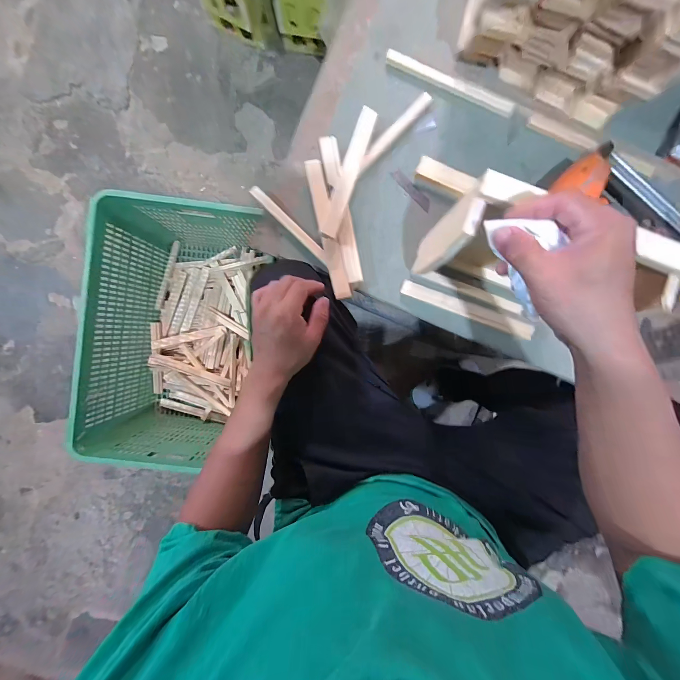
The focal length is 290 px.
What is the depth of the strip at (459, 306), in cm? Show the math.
Endpoints: (402, 283), (532, 332)
True size ≈ 22.9 cm
Size in the image = √((532 - 402)² + (332 - 283)²) = 139 px
Depth = focal length × true size / size in the image = 290 × 22.9 / 139 = 47.8 cm
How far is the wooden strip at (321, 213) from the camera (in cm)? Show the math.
Endpoints: (310, 161), (343, 299)
True size ≈ 22.5 cm
Size in the image = √((343 - 310)² + (299 - 161)²) = 142 px
Depth = focal length × true size / size in the image = 290 × 22.5 / 142 = 46.0 cm
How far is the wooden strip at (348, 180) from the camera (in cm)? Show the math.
Endpoints: (371, 108), (327, 236)
True size ≈ 21.5 cm
Size in the image = √((371 - 327)² + (236 - 108)²) = 135 px
Depth = focal length × true size / size in the image = 290 × 21.5 / 135 = 46.2 cm
